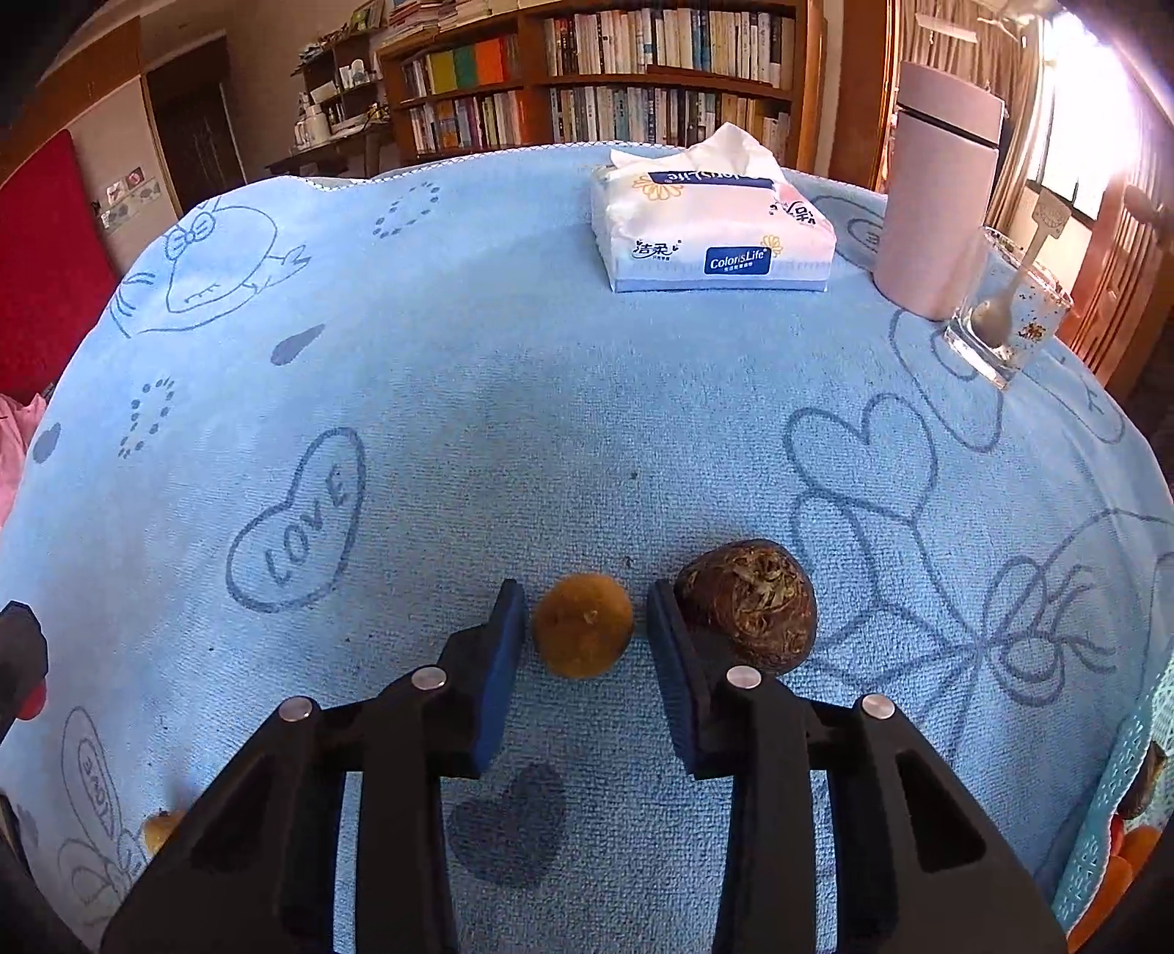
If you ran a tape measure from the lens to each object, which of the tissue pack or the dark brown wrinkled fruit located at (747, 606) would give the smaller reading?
the dark brown wrinkled fruit
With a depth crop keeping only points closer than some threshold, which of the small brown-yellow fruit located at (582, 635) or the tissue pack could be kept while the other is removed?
the small brown-yellow fruit
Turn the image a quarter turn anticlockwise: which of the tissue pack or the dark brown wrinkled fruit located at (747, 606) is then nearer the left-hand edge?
the tissue pack
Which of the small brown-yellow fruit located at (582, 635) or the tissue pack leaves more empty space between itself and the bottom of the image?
the tissue pack
